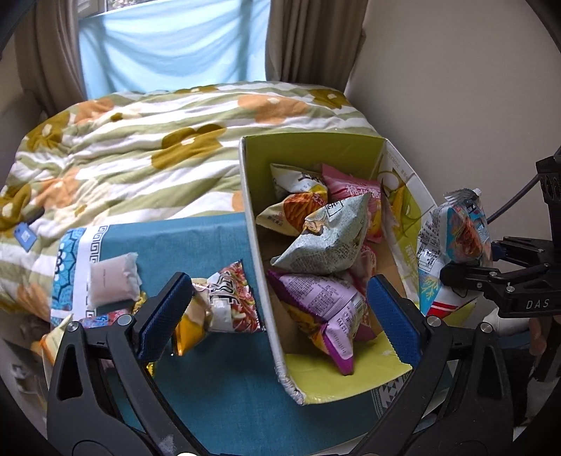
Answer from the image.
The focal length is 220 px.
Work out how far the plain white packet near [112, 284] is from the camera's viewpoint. 8.7 in
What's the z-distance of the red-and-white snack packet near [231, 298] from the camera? 8.2 in
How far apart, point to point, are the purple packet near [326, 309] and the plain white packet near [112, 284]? 11.0 in
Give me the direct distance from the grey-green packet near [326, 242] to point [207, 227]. 8.0 in
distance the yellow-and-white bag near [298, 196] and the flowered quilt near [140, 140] 27.7 in
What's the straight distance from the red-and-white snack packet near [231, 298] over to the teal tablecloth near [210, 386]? 5.4 in
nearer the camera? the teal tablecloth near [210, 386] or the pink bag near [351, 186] The teal tablecloth
